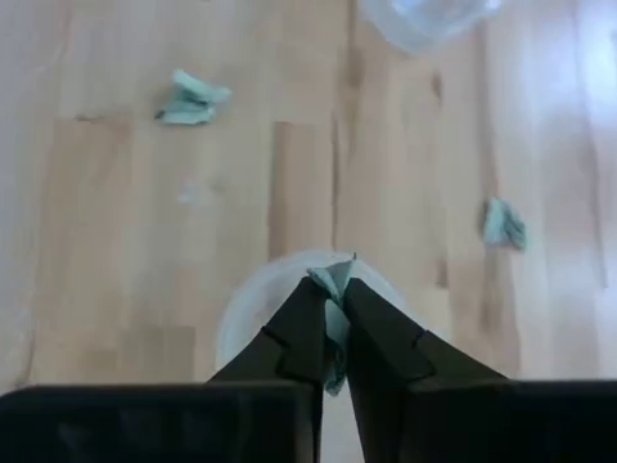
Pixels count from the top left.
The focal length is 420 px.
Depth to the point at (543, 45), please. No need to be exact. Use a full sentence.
The point at (543, 45) sits 0.35 meters from the camera.

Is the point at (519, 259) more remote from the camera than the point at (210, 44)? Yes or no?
Yes.

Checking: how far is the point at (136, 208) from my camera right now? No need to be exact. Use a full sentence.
The depth of the point at (136, 208) is 0.25 meters.

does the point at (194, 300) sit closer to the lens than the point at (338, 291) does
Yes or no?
No.

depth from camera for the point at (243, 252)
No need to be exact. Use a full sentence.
Relative to the camera, the point at (243, 252) sits at a depth of 0.26 meters.

